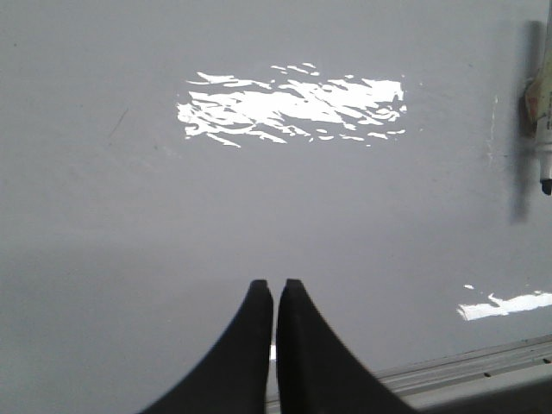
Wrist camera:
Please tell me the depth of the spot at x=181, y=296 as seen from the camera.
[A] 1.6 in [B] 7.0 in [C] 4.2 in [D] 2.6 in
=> B
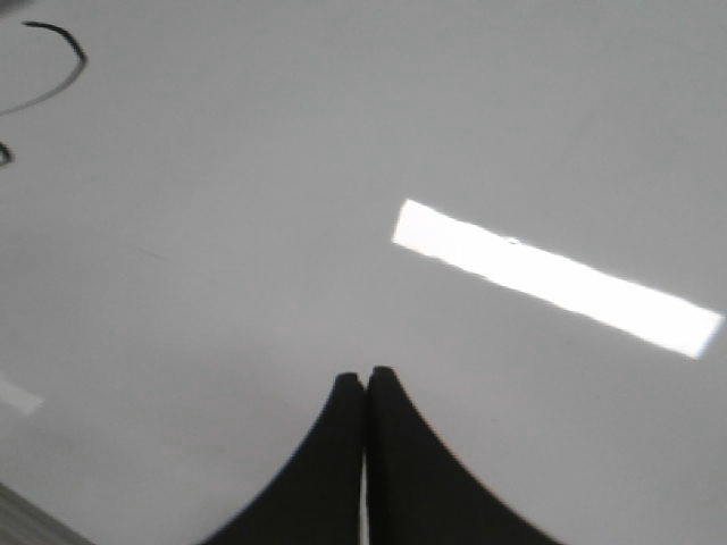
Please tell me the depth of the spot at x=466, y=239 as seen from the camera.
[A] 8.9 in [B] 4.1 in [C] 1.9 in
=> A
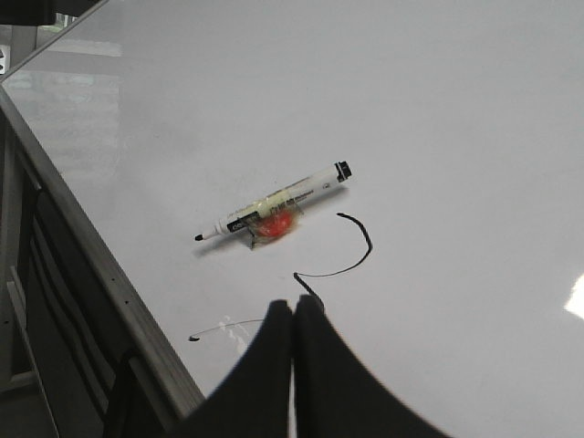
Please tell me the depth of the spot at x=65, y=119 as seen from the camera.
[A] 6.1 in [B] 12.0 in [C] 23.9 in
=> C
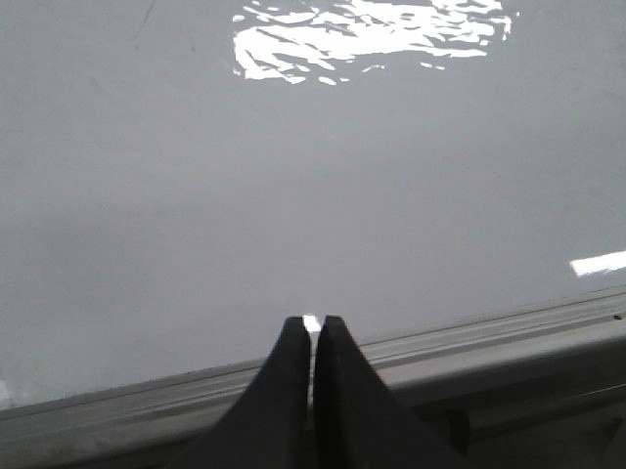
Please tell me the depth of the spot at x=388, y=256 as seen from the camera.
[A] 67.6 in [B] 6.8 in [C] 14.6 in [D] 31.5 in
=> B
